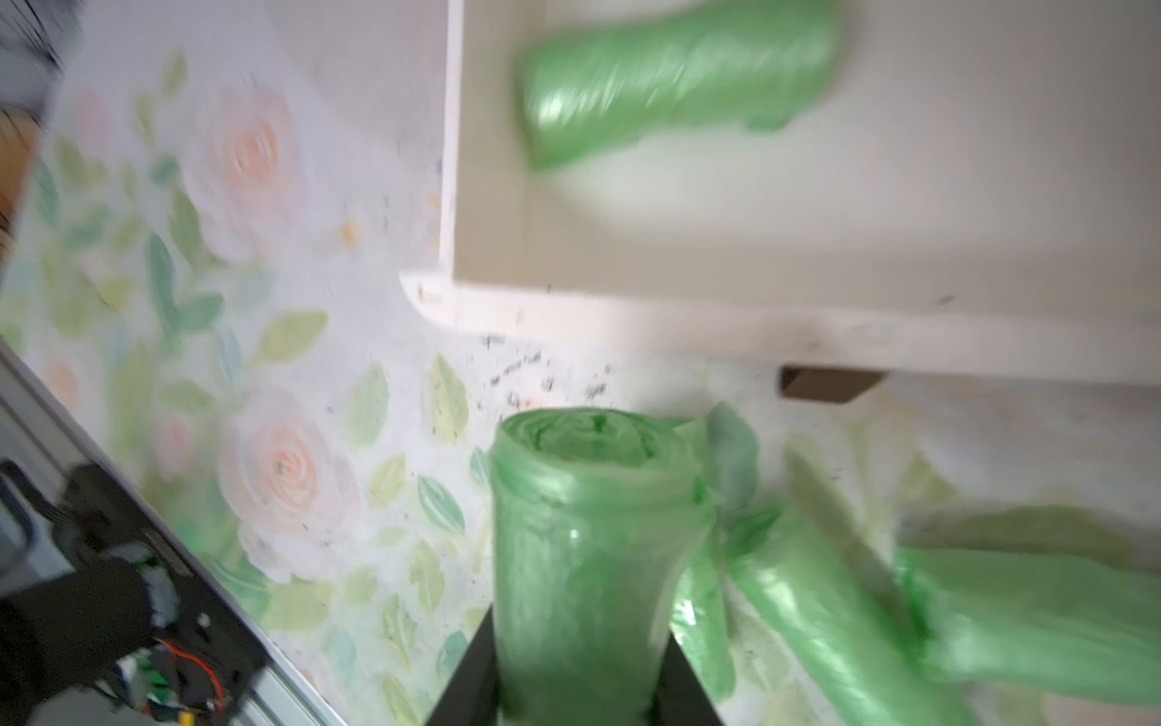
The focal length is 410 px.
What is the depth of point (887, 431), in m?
0.162
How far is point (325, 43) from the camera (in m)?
0.218
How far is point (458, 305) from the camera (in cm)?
12.0
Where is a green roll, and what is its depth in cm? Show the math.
Position in the image: (678, 76)
Opposite edges: (516, 104), (839, 48)
Span in pixels = sqrt((839 - 516)^2 + (104 - 48)^2) = 328 px
Actual span ≈ 10.8 cm
Depth = focal length * actual span / span in pixels = 410 * 10.8 / 328 = 13.5 cm
